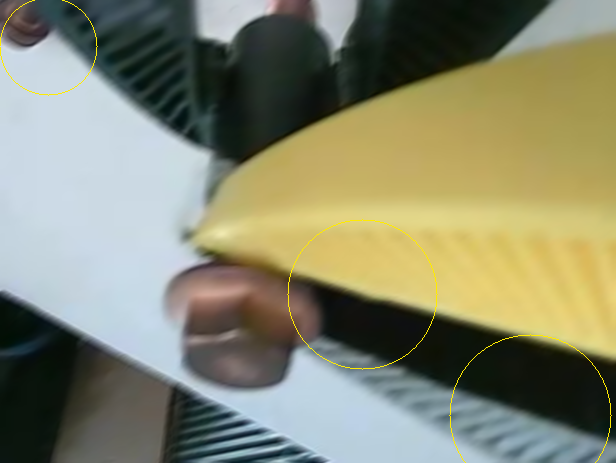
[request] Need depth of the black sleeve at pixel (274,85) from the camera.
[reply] The depth is 12.0 cm.
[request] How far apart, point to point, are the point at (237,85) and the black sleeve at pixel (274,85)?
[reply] About 0.7 cm, straight-line.
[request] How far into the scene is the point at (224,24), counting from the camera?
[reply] 27.0 cm or so.
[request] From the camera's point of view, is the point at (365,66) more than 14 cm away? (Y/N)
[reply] N
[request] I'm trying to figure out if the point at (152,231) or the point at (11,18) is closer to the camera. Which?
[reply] Looks like the point at (11,18).
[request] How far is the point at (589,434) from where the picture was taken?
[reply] The point at (589,434) sits about 8.4 cm away.
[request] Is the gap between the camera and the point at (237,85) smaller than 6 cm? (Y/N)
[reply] N
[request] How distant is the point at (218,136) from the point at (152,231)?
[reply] Best guess: 29.4 cm.
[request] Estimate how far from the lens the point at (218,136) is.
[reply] Somewhere near 12.1 cm.
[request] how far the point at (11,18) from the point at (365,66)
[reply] roughly 21.6 cm
